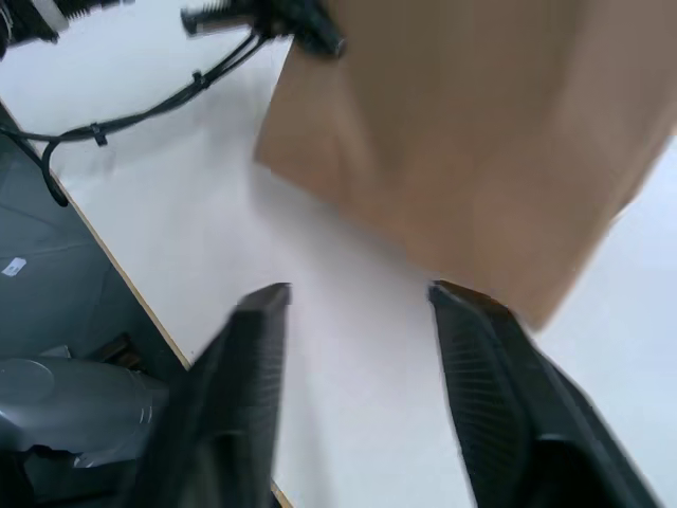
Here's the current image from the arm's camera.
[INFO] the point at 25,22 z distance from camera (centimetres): 26.0
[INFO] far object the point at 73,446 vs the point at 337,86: point at 73,446
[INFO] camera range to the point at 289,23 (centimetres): 22.5
